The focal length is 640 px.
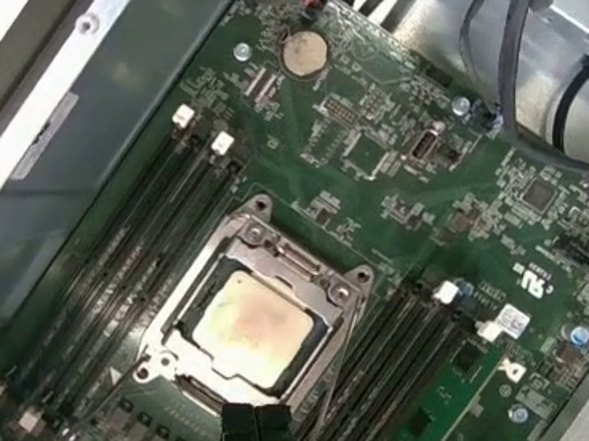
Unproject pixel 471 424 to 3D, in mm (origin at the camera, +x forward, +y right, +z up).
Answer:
(300, 78, -91)

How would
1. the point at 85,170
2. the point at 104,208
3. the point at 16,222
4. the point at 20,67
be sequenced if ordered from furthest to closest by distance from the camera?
1. the point at 104,208
2. the point at 85,170
3. the point at 16,222
4. the point at 20,67

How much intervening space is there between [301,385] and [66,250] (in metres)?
0.122

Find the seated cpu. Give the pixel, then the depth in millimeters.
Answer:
[252, 321], 281 millimeters

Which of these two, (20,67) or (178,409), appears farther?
(178,409)

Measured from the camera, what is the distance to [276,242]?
0.283 metres

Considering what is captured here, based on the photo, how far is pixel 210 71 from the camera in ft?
0.926

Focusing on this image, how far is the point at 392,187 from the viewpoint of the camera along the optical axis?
0.957 feet

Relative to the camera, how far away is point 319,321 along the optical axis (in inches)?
11.28

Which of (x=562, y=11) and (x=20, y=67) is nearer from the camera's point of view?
(x=20, y=67)

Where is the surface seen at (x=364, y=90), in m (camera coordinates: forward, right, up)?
(0.288, 0.031, 0.059)

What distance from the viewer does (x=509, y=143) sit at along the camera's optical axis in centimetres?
28.2

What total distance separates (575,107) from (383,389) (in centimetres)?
15.8

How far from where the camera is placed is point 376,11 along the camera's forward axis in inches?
11.82

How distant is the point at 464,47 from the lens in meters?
0.304

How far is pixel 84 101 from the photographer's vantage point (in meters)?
0.185

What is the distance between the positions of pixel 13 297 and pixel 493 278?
216mm

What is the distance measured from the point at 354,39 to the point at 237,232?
102 millimetres
